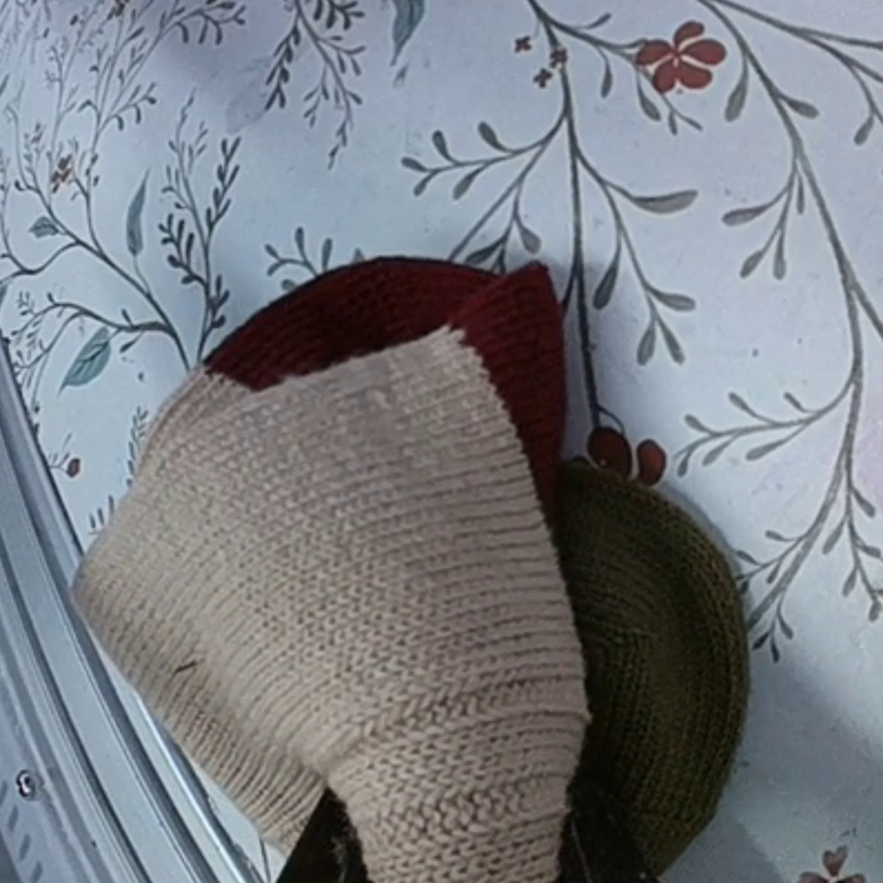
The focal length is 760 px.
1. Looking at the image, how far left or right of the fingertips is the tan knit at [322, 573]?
0.6 inches to the left
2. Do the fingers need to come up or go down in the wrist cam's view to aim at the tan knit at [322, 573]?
up
